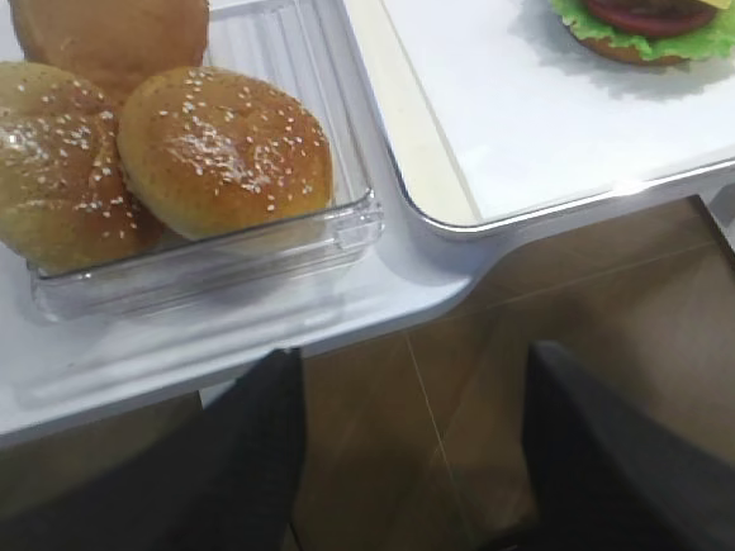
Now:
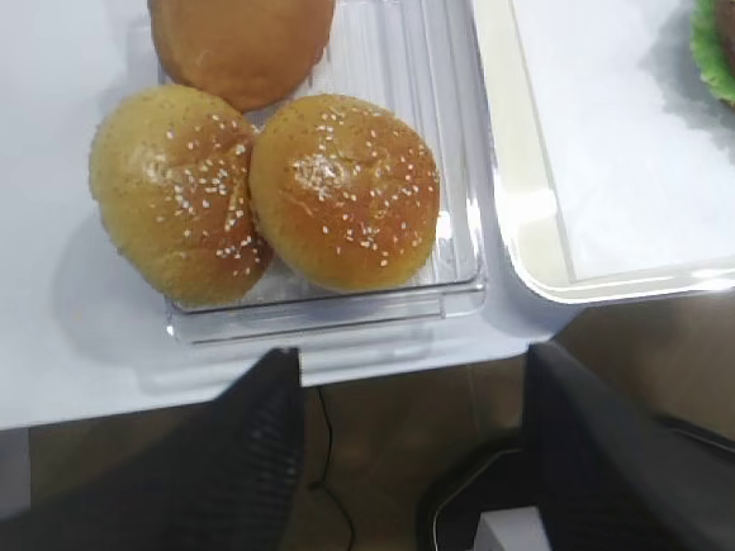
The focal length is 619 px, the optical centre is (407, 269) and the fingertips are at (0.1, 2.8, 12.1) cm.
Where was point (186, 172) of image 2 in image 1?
[39, 121]
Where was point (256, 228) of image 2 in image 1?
[127, 188]
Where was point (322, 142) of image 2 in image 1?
[189, 92]
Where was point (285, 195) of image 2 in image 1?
[153, 143]
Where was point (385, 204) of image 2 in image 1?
[266, 150]
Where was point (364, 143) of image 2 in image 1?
[236, 95]
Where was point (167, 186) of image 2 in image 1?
[18, 133]
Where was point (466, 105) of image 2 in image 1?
[348, 84]
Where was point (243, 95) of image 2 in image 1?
[118, 88]
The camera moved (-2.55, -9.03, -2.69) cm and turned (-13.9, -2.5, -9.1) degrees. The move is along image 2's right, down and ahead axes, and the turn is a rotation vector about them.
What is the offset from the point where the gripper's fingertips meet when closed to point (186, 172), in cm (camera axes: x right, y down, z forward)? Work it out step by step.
In image 1: (39, 121)
Lens distortion: small
Corrected for the turn = (39, 121) rotated by (13.9, 2.5, 9.1) degrees = (81, -106)
Shift in y = -106 - 172 = -278 px
Pixels from centre = -106 - 269 = -375 px
Depth = (focal length * move down - pixels from centre * move ahead) / shift = (619 * (-9.03) - (-375) * (-2.69)) / (-278) = (-5589.57 - 1008.75) / (-278) = -6598.32 / (-278) = 23.7 cm
Right of the camera = (x - centre x) * depth / focal length = (186 - 407) * 23.7 / 619 = -8.5 cm
Down from the camera = (y - centre y) * depth / focal length = (172 - 269) * 23.7 / 619 = -3.7 cm
From the fingertips = (right, down, depth) - fingertips = (-8.5, -3.7, 23.7) - (0.1, 2.8, 12.1) = (-8.6, -6.5, 11.6) cm
Between the fingers? no
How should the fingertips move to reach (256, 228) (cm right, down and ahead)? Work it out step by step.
In image 1: (127, 188)
Lens distortion: small
Corrected for the turn = (127, 188) rotated by (13.9, 2.5, 9.1) degrees = (169, -14)
Shift in y = -14 - 228 = -242 px
Pixels from centre = -14 - 269 = -283 px
Depth = (focal length * move down - pixels from centre * move ahead) / shift = (619 * (-9.03) - (-283) * (-2.69)) / (-242) = (-5589.57 - 761.27) / (-242) = -6350.84 / (-242) = 26.2 cm
Right of the camera = (x - centre x) * depth / focal length = (256 - 407) * 26.2 / 619 = -6.4 cm
Down from the camera = (y - centre y) * depth / focal length = (228 - 269) * 26.2 / 619 = -1.7 cm
From the fingertips = (right, down, depth) - fingertips = (-6.4, -1.7, 26.2) - (0.1, 2.8, 12.1) = (-6.5, -4.5, 14.1) cm
Between the fingers? no
